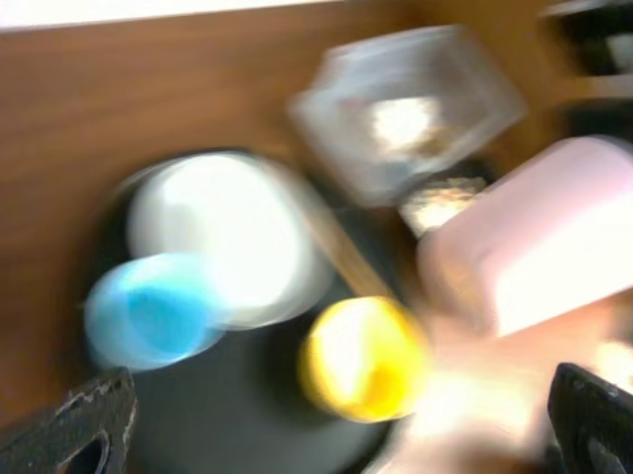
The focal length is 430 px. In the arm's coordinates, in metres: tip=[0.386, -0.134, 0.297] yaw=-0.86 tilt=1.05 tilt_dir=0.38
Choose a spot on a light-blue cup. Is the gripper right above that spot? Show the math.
Light-blue cup: at (152, 323)
Going straight down, the gripper lands at: (146, 448)
Error right in the picture ~ -0.023 m
Error up in the picture ~ 0.073 m
Picture right, in the arm's axes = (cos(yaw), sin(yaw)) = (cos(-0.86), sin(-0.86)) = (0.652, -0.758)
Picture up, in the arm's axes = (-sin(yaw), cos(yaw)) = (0.758, 0.652)
Move = error right * picture right + error up * picture up = -0.023 * (0.652, -0.758) + 0.073 * (0.758, 0.652) = (0.040, 0.065) m
New position = tip + move = (0.386, -0.134) + (0.040, 0.065) = (0.426, -0.069) m
Length of the move = sqrt(0.040**2 + 0.065**2) = 0.076 m
Lined up (within 0.02 m)? 0.076 >= 0.02, so no
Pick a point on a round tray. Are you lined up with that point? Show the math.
Round tray: at (228, 421)
Going straight down, the gripper lands at: (146, 448)
Error right in the picture ~ 0.063 m
Error up in the picture ~ 0.022 m
Picture right, in the arm's axes = (cos(yaw), sin(yaw)) = (cos(-0.86), sin(-0.86)) = (0.652, -0.758)
Picture up, in the arm's axes = (-sin(yaw), cos(yaw)) = (0.758, 0.652)
Move = error right * picture right + error up * picture up = 0.063 * (0.652, -0.758) + 0.022 * (0.758, 0.652) = (0.058, -0.033) m
New position = tip + move = (0.386, -0.134) + (0.058, -0.033) = (0.444, -0.167) m
Length of the move = sqrt(0.058**2 + (-0.033)**2) = 0.067 m
Lined up (within 0.02 m)? 0.067 >= 0.02, so no
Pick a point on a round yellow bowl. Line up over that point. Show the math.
Round yellow bowl: at (365, 346)
Going straight down, the gripper lands at: (146, 448)
Error right in the picture ~ 0.204 m
Error up in the picture ~ 0.107 m
Picture right, in the arm's axes = (cos(yaw), sin(yaw)) = (cos(-0.86), sin(-0.86)) = (0.652, -0.758)
Picture up, in the arm's axes = (-sin(yaw), cos(yaw)) = (0.758, 0.652)
Move = error right * picture right + error up * picture up = 0.204 * (0.652, -0.758) + 0.107 * (0.758, 0.652) = (0.214, -0.085) m
New position = tip + move = (0.386, -0.134) + (0.214, -0.085) = (0.600, -0.219) m
Length of the move = sqrt(0.214**2 + (-0.085)**2) = 0.230 m
Already lined up (within 0.02 m)? 0.230 >= 0.02, so no
